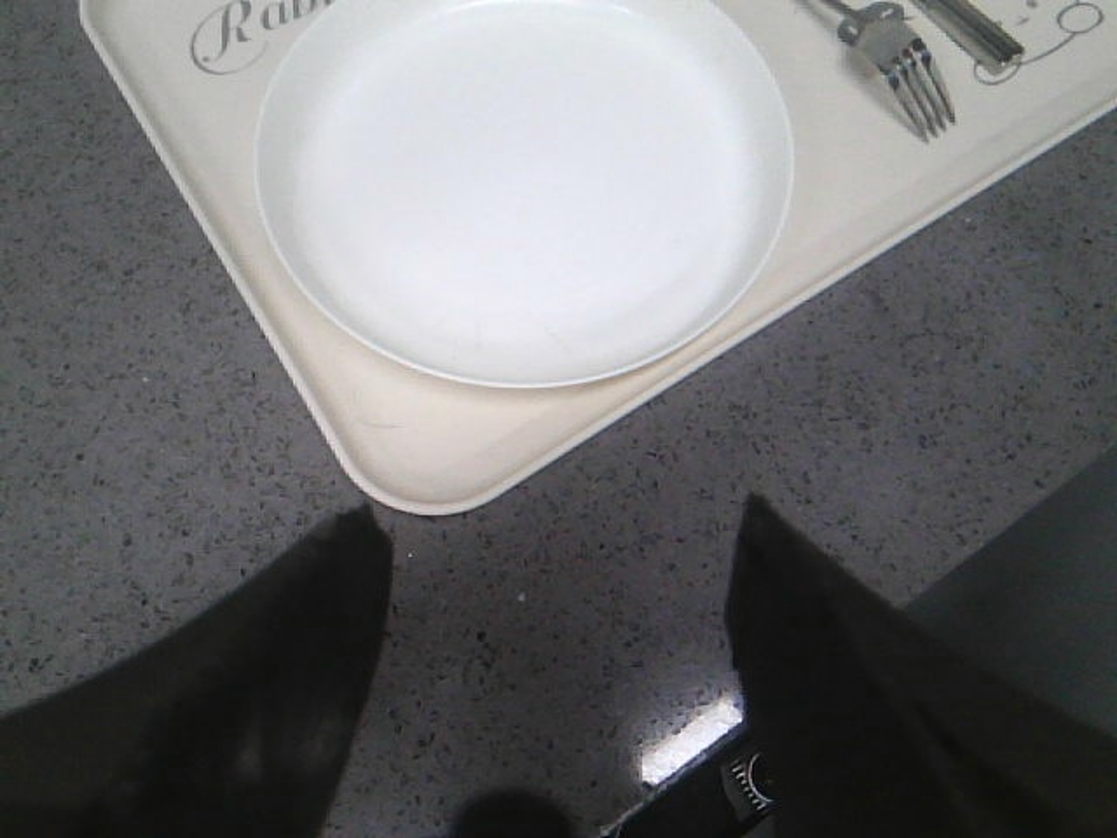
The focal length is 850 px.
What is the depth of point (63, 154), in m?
0.317
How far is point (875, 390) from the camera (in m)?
0.287
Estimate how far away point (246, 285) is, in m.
0.287
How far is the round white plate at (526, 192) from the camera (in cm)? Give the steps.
Actual size ≈ 18.1 cm
Edge pixels: (259, 193), (788, 193)
Size in the image = 788 - 259 = 529 px
Depth = focal length · actual size / size in the image = 850 · 18.1 / 529 = 29.1 cm
